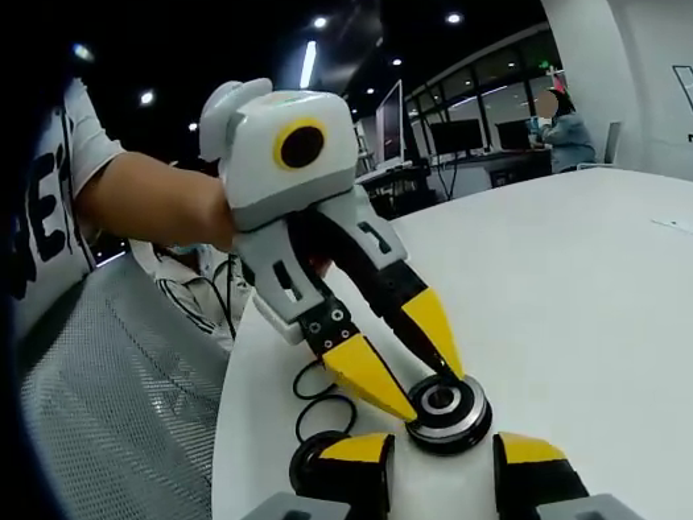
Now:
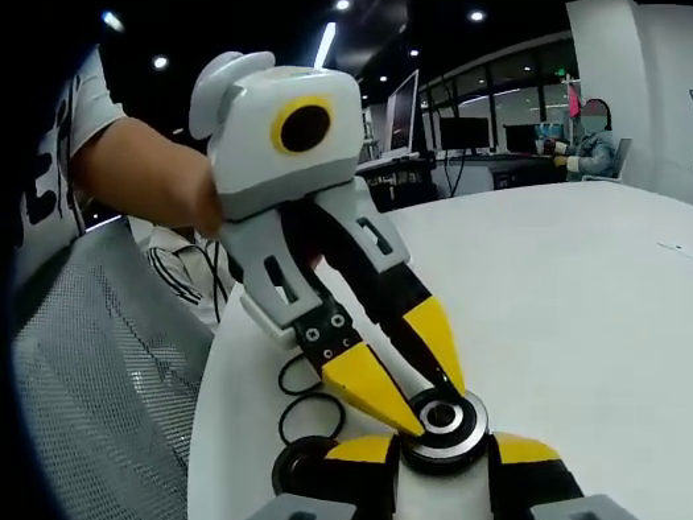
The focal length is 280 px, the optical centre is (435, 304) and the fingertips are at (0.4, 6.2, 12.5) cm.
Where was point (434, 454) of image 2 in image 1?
[434, 433]
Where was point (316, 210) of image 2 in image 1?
[320, 218]
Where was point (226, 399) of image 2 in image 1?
[247, 408]
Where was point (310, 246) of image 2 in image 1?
[316, 251]
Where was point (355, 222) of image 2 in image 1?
[357, 226]
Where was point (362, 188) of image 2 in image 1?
[361, 194]
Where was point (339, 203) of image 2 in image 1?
[341, 210]
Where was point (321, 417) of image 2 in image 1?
[334, 416]
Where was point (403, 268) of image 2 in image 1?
[401, 265]
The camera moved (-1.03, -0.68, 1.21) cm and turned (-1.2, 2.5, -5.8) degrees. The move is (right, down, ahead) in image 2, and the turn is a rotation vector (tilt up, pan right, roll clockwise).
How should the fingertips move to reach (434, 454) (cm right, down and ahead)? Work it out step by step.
In image 1: (434, 433)
Lens distortion: too large to triangulate
Depth: about 10.4 cm
Right of the camera: about 0.0 cm
Down from the camera: about 6.2 cm
From the fingertips = (right, down, depth) - fingertips = (0.0, 6.2, 10.4) - (0.4, 6.2, 12.5) = (-0.4, 0.0, -2.1) cm
Would the fingertips close on that exact spot? yes
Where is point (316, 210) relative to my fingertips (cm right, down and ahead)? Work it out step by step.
In image 1: (320, 218)
Lens distortion: too large to triangulate
Depth: about 13.3 cm
Right of the camera: about -6.3 cm
Down from the camera: about -5.0 cm
From the fingertips = (right, down, depth) - fingertips = (-6.3, -5.0, 13.3) - (0.4, 6.2, 12.5) = (-6.7, -11.2, 0.8) cm
Would the fingertips close on that exact spot? no
